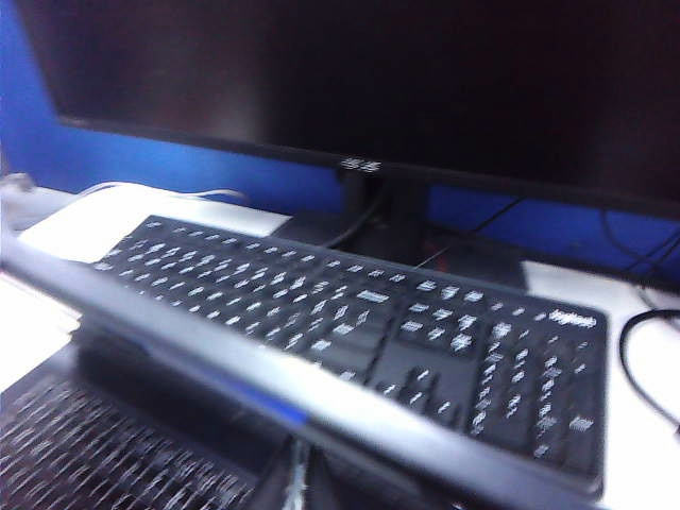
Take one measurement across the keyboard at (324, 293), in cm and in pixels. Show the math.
Physical span ≈ 44.0 cm
Opposite edges: (142, 223), (603, 401)
Apparent span = √((603 - 142)² + (401 - 223)²) = 494 px
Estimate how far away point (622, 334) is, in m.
0.39
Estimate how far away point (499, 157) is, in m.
0.31
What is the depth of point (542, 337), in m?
0.36
